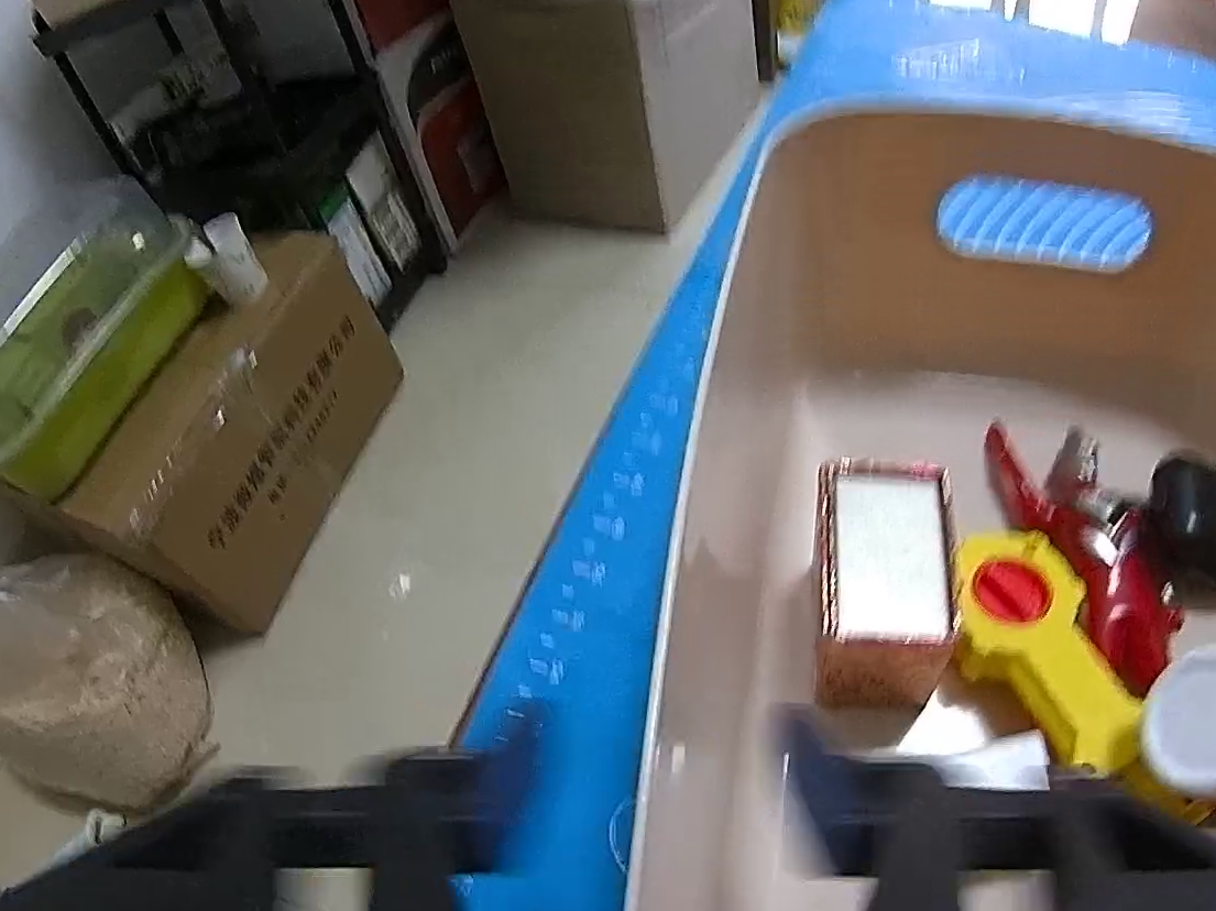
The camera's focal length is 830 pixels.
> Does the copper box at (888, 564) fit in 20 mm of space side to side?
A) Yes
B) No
B
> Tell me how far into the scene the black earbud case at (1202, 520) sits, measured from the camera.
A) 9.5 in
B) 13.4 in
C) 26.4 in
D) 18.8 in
A
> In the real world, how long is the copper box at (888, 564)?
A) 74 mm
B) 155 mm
A
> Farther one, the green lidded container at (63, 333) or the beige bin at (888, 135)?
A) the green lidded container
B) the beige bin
A
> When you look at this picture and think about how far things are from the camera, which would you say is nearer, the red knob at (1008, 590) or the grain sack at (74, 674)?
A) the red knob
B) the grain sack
A
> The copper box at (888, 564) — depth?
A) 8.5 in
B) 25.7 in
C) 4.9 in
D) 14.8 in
A
